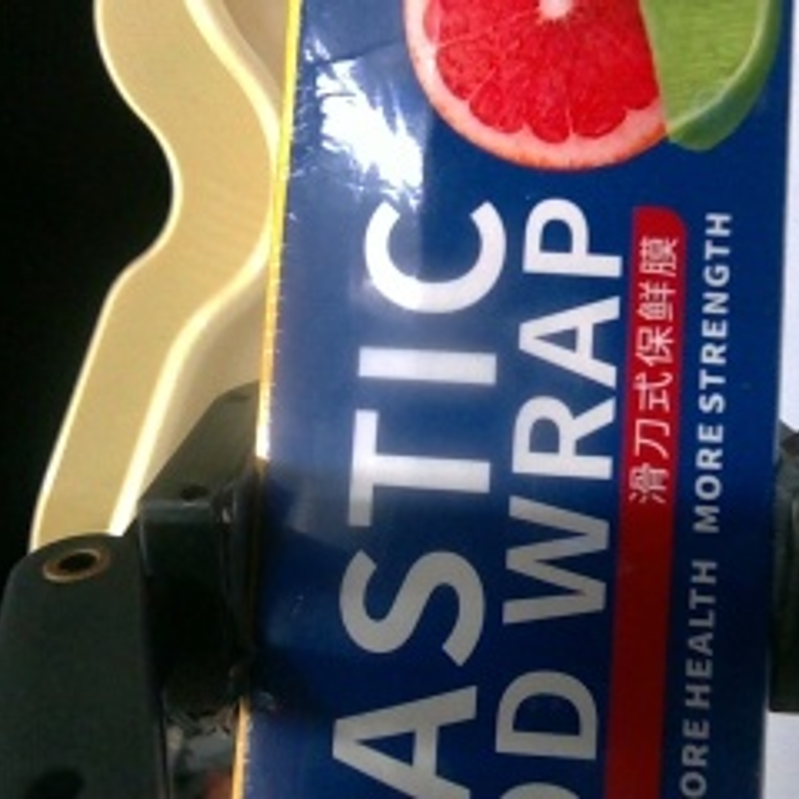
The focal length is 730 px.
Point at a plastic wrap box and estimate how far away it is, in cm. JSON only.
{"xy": [534, 414], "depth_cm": 7.8}
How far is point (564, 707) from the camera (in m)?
0.077
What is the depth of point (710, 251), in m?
0.078
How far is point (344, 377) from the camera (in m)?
0.080
